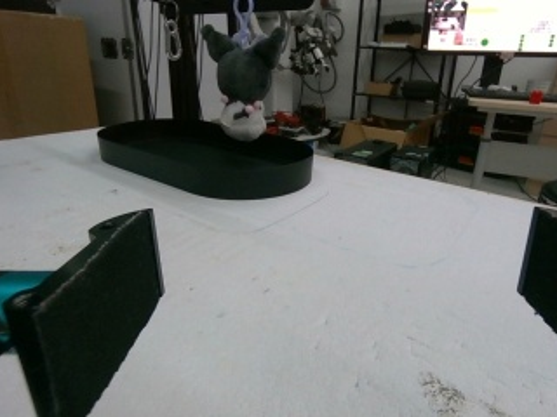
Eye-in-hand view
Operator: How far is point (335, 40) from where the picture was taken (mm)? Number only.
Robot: 3159
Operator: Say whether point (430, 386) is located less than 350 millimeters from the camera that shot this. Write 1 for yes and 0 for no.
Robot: 1
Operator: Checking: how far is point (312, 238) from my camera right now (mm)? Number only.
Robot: 287
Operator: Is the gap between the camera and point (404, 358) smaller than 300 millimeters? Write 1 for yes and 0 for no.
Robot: 1
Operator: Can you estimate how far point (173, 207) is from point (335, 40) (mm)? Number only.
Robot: 3206
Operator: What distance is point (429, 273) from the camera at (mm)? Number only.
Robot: 244
